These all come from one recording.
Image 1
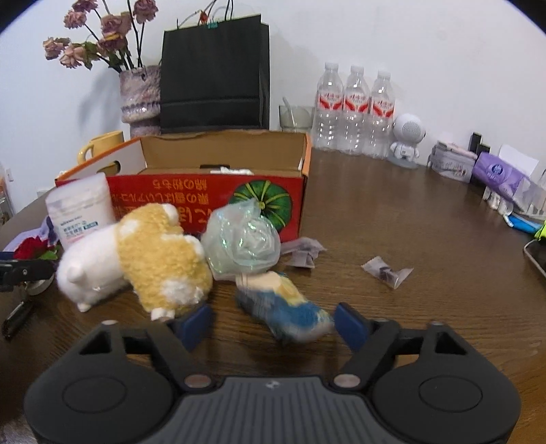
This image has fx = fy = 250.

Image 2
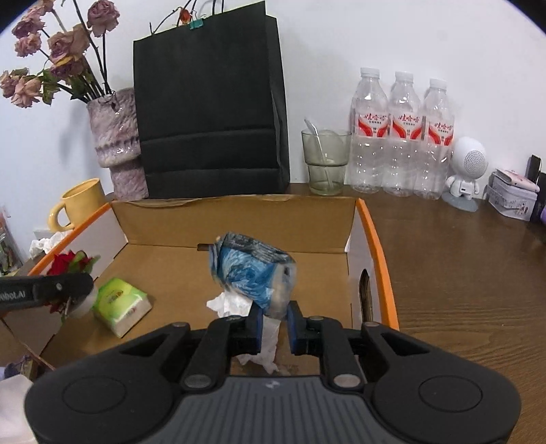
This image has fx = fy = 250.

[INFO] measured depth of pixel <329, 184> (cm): 43
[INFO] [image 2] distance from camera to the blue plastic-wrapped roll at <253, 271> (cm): 13
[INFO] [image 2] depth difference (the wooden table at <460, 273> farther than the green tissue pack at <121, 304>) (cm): 3
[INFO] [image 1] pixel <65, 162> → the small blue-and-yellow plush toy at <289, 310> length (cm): 116
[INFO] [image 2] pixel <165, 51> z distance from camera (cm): 30
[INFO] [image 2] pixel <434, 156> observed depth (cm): 36
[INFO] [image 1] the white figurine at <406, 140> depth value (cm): 51
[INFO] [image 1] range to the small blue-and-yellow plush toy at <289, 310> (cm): 15
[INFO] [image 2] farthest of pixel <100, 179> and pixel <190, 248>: pixel <100, 179>
